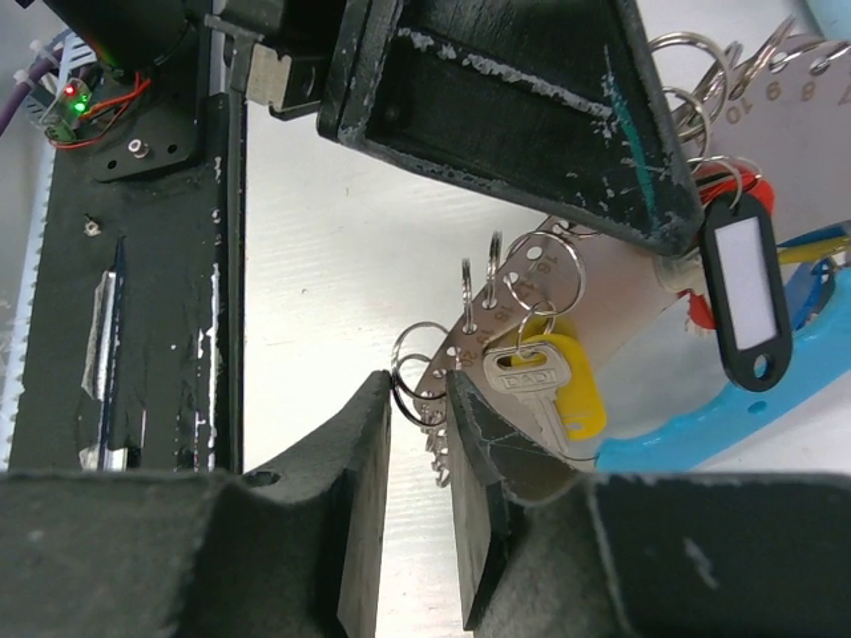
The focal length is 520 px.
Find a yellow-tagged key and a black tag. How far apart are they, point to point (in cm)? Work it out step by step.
Yellow-tagged key: at (580, 406), depth ~ 16.1 cm
Black tag: at (737, 235), depth ~ 11.8 cm
Offset in the image plane ~ 5.2 cm
Depth offset = 16.1 - 11.8 = 4.3 cm
Straight-line distance = sqrt(offset in the image plane**2 + depth offset**2) = sqrt(5.2**2 + 4.3**2) = 6.7 cm
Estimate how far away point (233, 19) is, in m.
0.09
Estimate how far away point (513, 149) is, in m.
0.11
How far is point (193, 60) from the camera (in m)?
0.32
